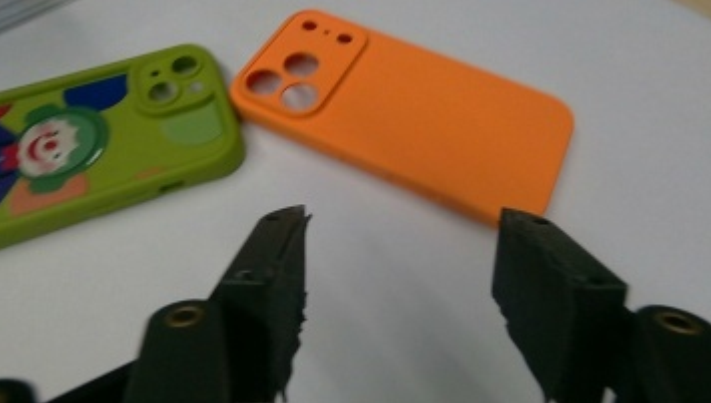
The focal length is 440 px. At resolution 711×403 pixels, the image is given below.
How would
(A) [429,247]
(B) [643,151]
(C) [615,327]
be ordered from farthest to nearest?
(B) [643,151], (A) [429,247], (C) [615,327]

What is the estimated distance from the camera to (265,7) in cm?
25.1

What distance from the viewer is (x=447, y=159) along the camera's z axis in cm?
18.7

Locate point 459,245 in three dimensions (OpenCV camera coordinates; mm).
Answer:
(43, 18, 181)

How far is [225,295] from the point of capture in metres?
0.070

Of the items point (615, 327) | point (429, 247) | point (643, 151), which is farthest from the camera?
point (643, 151)

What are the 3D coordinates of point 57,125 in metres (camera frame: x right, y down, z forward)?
(-0.134, -0.034, 0.195)

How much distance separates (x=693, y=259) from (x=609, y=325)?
0.483ft

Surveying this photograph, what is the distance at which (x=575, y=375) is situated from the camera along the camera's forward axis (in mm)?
72

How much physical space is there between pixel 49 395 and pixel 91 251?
0.055 metres

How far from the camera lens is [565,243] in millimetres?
83

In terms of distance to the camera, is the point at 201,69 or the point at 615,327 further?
the point at 201,69

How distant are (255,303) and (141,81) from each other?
176 millimetres

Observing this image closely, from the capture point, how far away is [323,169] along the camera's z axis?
0.650 ft

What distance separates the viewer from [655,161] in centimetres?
20.1

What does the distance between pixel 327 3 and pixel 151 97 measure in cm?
11.4

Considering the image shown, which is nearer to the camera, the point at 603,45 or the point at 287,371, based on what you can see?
the point at 287,371

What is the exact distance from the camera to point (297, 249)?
3.58 inches

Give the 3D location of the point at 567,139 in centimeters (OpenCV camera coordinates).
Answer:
(9.5, -2.8, 19.3)

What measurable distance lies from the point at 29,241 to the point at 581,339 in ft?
0.671

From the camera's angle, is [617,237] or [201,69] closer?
[617,237]

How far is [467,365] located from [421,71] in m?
0.134

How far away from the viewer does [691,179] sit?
197 mm
